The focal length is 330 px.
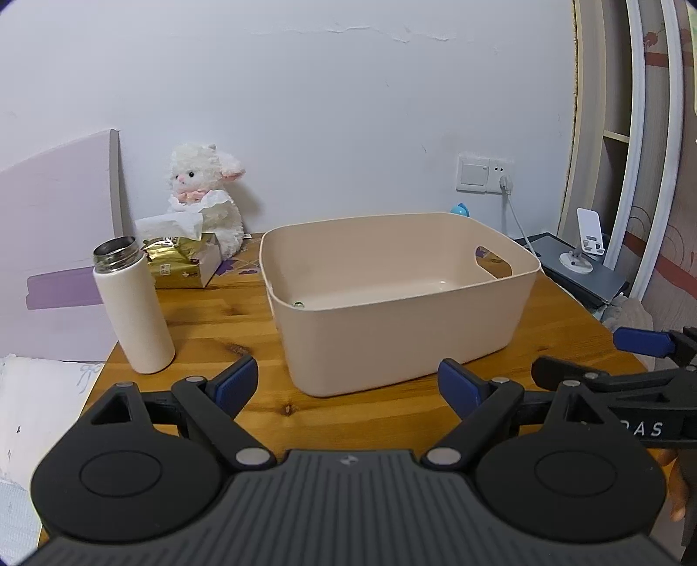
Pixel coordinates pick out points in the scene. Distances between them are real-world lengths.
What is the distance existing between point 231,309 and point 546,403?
433mm

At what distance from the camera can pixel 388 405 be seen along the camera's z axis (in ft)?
0.996

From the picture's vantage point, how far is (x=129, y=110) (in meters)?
0.511

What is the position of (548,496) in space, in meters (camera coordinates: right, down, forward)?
(0.036, 0.039, 0.041)

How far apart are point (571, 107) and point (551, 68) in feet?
0.440

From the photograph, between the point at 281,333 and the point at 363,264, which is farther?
the point at 363,264

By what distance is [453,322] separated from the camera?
0.288 meters

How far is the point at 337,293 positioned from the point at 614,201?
96.7 centimetres

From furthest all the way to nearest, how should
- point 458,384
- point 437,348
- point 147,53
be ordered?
point 147,53 → point 437,348 → point 458,384

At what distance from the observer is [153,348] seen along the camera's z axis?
0.314 m

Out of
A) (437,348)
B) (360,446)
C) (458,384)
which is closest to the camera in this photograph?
(458,384)

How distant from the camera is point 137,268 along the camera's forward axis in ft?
0.907

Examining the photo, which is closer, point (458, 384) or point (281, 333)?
point (458, 384)

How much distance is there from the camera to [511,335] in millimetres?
350

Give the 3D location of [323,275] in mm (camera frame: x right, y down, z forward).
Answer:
(-35, -11, 449)

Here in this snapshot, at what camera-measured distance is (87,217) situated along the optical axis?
0.525m

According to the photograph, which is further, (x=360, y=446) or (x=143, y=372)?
(x=143, y=372)

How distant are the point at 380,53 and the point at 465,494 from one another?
737 mm

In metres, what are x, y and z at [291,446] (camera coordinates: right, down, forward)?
(-0.051, 0.145, 0.259)

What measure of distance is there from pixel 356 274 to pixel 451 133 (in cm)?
45.7

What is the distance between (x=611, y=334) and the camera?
381 millimetres

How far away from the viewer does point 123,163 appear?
0.566 metres

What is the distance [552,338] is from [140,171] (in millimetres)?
843
